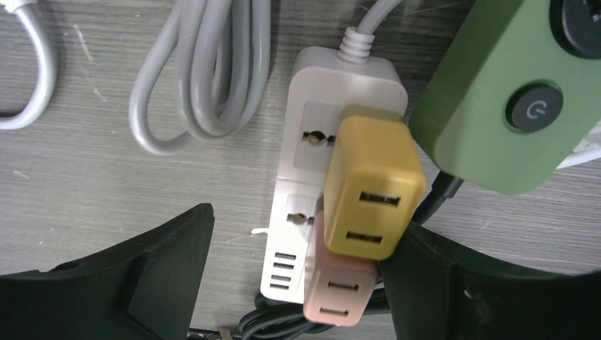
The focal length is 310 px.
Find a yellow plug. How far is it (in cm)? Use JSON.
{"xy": [374, 188], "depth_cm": 9.4}
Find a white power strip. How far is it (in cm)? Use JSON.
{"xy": [334, 83], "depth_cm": 11.9}
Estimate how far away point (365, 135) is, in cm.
10.5
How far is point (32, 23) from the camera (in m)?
0.133
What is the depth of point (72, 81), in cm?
15.9
